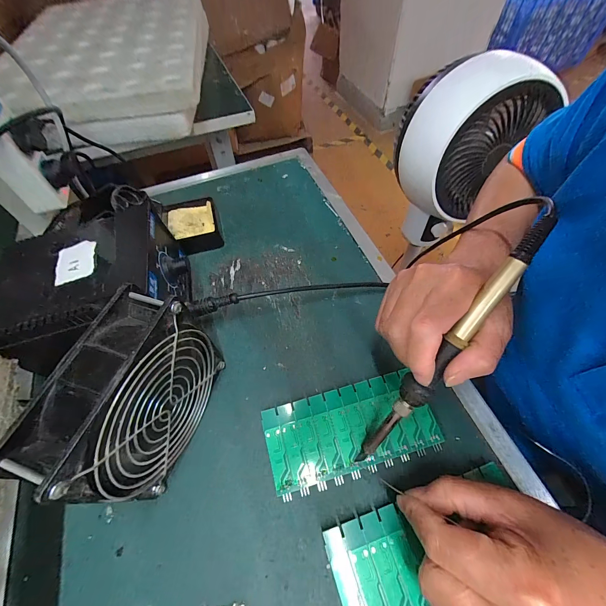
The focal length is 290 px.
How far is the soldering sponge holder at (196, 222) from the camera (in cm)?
37.5
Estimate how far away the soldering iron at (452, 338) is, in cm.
20.3
